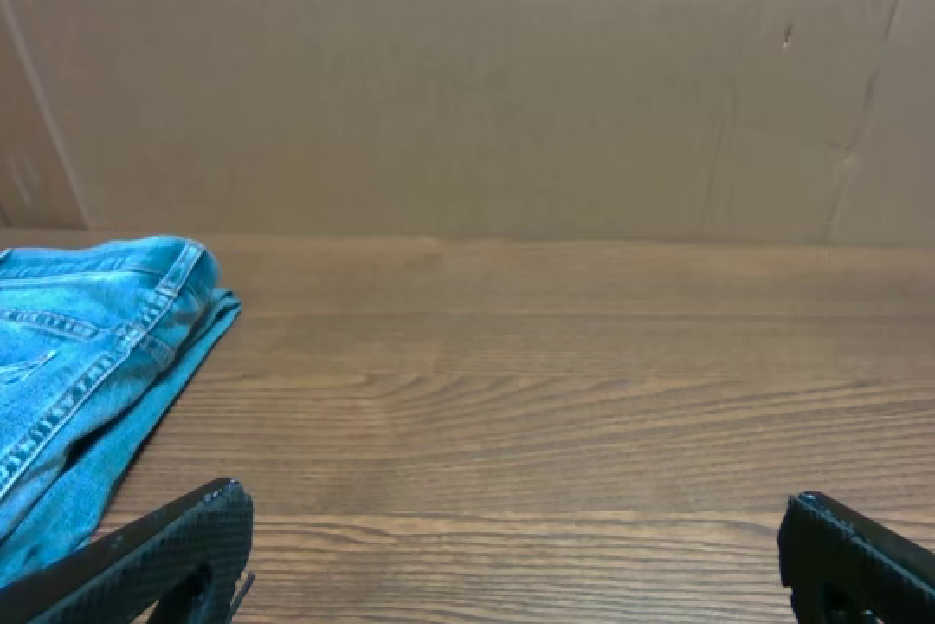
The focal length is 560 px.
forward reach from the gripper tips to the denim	244 mm.
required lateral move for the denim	Left.
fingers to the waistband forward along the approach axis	291 mm.
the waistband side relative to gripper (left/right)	Left.
